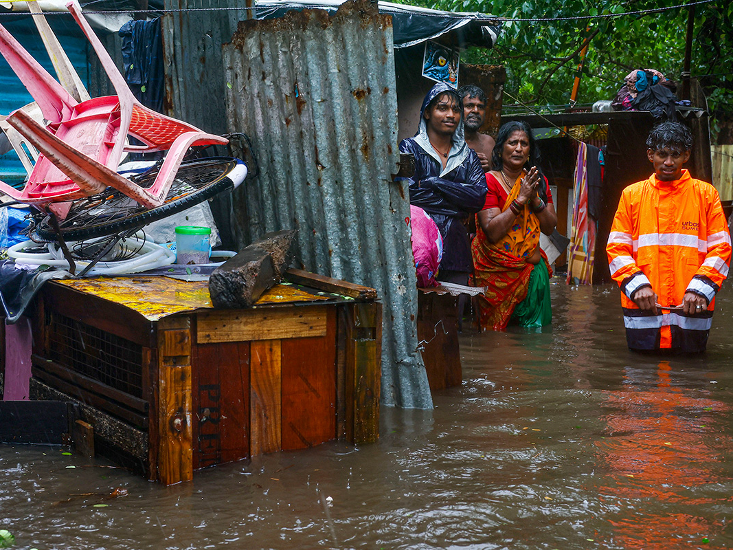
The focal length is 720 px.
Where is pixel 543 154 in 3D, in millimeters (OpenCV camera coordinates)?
(2939, -1999, 11982)

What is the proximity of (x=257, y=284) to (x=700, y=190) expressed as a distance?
373cm

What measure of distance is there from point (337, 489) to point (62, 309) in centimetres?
169

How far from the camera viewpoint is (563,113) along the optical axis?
390 inches

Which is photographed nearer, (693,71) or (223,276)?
(223,276)

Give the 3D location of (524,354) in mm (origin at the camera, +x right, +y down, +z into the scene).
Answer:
(1194, 600, 5462)

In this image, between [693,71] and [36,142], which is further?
[693,71]

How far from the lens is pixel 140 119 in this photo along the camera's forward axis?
155 inches

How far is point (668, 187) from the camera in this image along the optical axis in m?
5.34

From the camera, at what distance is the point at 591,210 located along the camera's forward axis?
10.7 m

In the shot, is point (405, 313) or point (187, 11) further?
point (187, 11)

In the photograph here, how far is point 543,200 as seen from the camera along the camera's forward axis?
6484mm

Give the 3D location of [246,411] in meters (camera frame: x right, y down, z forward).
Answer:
(-0.51, 0.59, 3.10)

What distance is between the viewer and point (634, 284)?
5307mm

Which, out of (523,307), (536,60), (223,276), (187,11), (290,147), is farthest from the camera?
(536,60)

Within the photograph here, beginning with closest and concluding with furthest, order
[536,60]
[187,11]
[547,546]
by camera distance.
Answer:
[547,546] → [187,11] → [536,60]

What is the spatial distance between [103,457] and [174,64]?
3.01 m

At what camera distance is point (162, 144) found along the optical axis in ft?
14.0

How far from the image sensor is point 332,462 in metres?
3.09

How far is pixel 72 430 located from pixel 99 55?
5.99 feet

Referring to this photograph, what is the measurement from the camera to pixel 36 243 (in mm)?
3942

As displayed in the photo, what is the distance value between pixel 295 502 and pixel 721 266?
3.87 m

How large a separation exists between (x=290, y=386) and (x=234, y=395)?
0.26m
